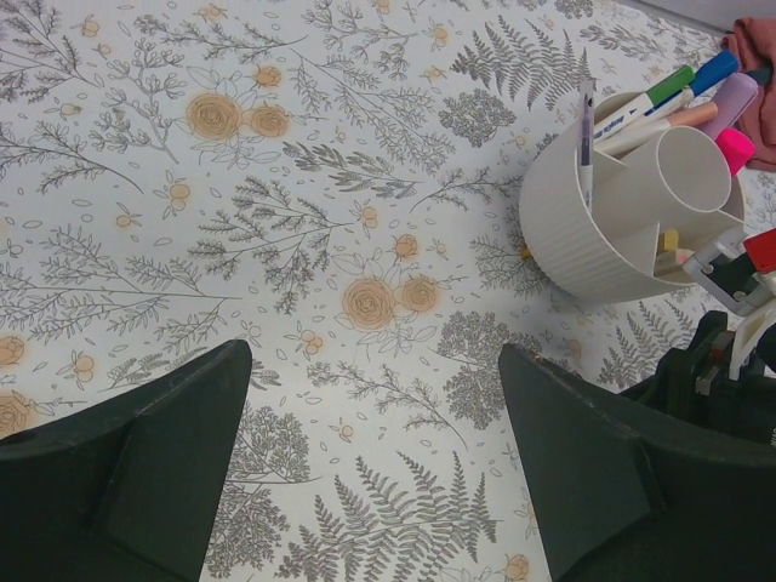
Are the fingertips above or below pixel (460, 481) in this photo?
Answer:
above
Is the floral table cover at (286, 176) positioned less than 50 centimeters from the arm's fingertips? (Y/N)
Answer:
Y
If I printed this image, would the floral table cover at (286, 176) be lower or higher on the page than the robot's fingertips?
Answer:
higher
